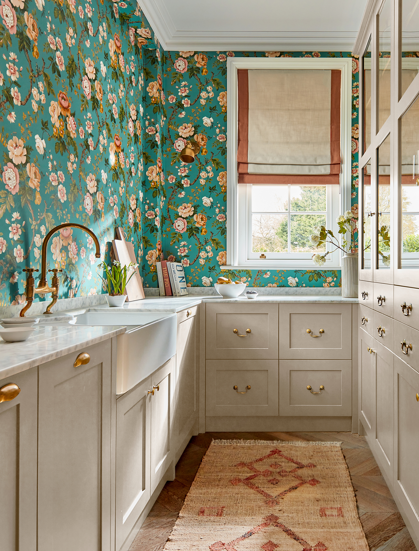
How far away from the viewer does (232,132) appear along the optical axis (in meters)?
3.17

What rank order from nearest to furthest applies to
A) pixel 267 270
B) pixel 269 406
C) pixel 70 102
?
1. pixel 70 102
2. pixel 269 406
3. pixel 267 270

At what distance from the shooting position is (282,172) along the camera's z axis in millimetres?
3164

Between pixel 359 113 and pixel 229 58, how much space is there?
47.5 inches

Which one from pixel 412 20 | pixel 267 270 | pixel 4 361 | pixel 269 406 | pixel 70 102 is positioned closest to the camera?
pixel 4 361

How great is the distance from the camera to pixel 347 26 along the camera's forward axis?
293 centimetres

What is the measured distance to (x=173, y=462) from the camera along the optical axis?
6.67ft

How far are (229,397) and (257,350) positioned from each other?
35 centimetres

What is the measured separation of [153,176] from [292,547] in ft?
7.99

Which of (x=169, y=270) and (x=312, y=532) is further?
(x=169, y=270)

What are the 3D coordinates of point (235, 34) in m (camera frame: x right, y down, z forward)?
(0.19, -1.75, 3.03)

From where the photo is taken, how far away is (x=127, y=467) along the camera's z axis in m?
1.37

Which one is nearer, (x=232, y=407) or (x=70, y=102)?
(x=70, y=102)

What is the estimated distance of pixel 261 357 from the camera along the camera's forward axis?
2.63 m

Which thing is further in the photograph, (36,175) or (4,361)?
(36,175)

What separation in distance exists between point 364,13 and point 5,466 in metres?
2.51

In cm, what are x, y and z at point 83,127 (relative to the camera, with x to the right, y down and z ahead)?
(-62, -73, 204)

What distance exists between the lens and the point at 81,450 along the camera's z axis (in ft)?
3.40

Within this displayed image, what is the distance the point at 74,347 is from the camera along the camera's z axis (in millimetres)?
960

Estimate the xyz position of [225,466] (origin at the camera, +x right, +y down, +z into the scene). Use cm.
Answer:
(8, 99, 216)

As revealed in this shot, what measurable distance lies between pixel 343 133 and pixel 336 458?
226cm

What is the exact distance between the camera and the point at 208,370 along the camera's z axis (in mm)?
2635

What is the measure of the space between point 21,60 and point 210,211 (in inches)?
72.7
